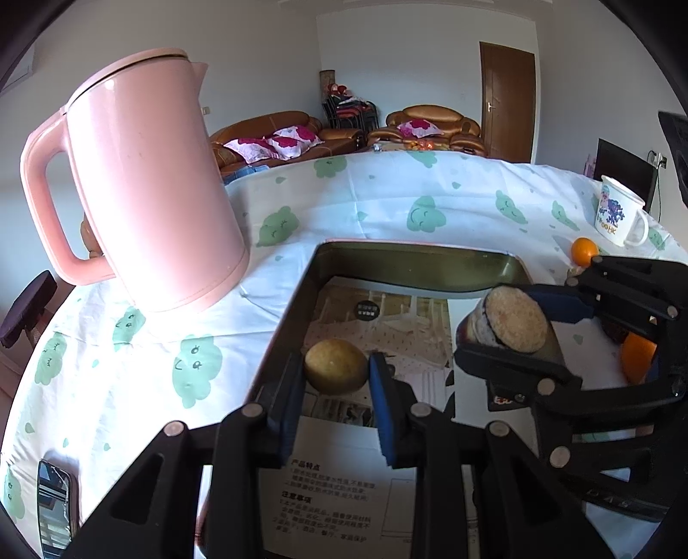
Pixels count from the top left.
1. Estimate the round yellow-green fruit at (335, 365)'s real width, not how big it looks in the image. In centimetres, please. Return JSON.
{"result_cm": 2.7}
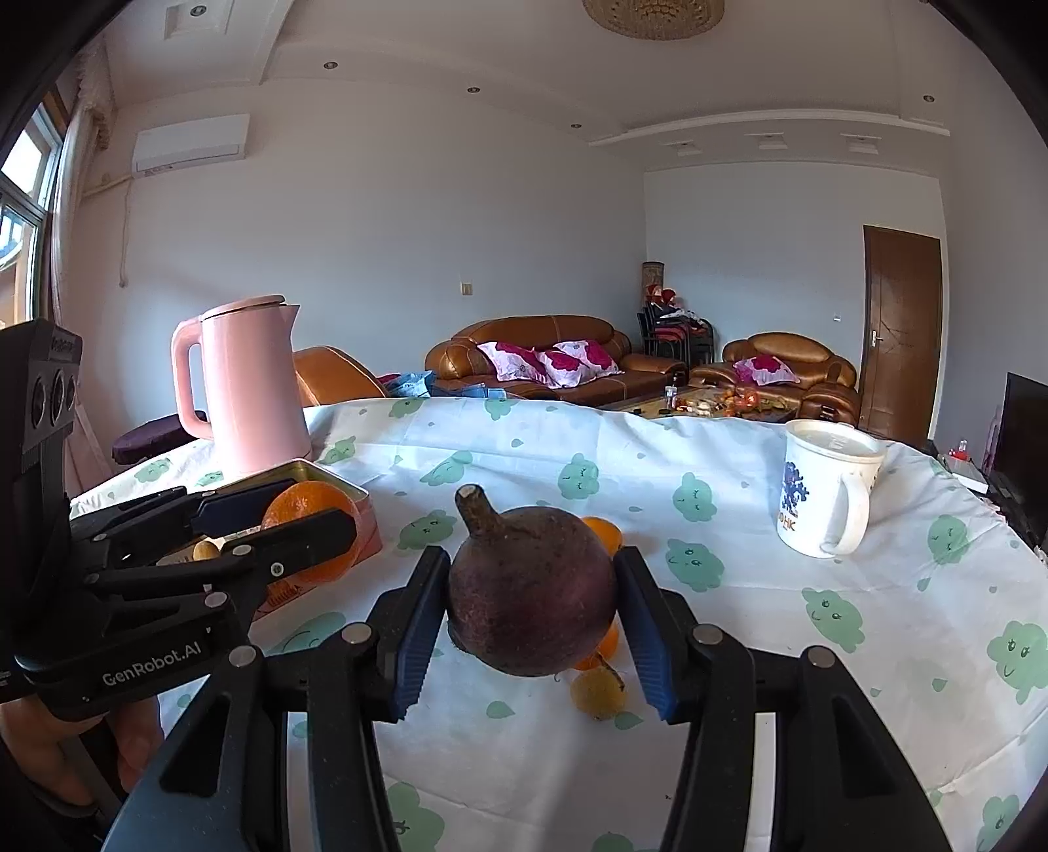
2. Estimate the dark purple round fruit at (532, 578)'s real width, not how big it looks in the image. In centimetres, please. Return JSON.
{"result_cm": 4.4}
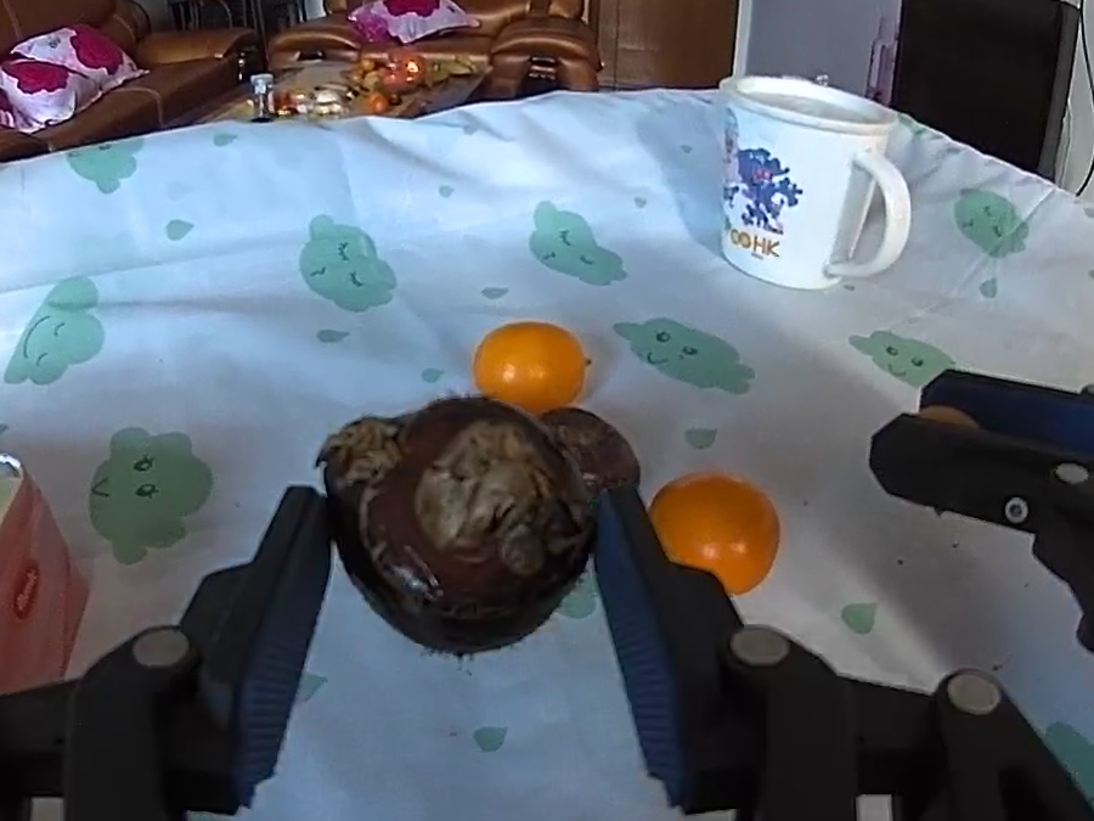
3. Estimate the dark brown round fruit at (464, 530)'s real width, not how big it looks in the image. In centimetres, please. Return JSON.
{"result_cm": 4.0}
